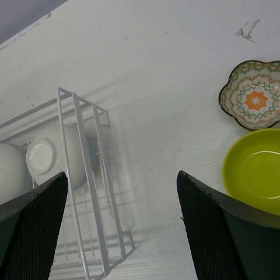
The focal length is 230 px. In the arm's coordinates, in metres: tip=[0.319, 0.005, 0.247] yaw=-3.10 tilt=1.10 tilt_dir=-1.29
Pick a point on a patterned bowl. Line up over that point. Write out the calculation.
Patterned bowl: at (261, 93)
Going straight down, the gripper lands at: (187, 178)
Error right in the picture ≈ 0.112 m
Error up in the picture ≈ 0.118 m
Picture right, in the arm's axes = (cos(yaw), sin(yaw)) = (cos(-3.10), sin(-3.10)) = (-0.999, -0.042)
Picture up, in the arm's axes = (-sin(yaw), cos(yaw)) = (0.042, -0.999)
Move = error right · picture right + error up · picture up = 0.112 · (-0.999, -0.042) + 0.118 · (0.042, -0.999) = (-0.107, -0.123) m
Target = tip + move = (0.319, 0.005) + (-0.107, -0.123) = (0.212, -0.118) m
Distance to move = √((-0.107)² + (-0.123)²) = 0.163 m
Already lined up (within 0.02 m)? 0.163 ≥ 0.02, so no
